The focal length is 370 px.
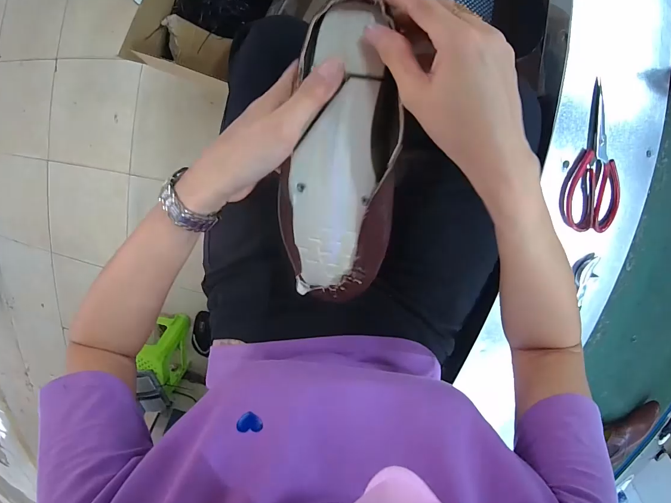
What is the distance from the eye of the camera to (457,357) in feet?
1.630

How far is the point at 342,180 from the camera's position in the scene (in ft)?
0.842

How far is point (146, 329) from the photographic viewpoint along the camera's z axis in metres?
0.296

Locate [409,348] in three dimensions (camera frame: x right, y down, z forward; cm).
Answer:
(8.6, 11.2, 40.8)

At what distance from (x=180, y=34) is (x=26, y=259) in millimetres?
1231

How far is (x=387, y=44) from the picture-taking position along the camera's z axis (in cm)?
20.1

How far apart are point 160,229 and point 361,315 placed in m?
0.259

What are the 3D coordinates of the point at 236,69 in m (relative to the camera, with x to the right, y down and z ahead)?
(-0.107, -0.199, 0.355)

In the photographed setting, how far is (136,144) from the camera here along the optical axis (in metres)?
1.056

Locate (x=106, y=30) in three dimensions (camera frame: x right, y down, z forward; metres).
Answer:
(-0.776, -0.758, 0.902)

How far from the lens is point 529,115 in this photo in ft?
1.245

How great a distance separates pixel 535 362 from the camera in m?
0.272

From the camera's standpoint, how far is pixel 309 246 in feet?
0.927

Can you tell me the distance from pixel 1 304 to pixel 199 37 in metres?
1.704

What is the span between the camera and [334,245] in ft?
0.919
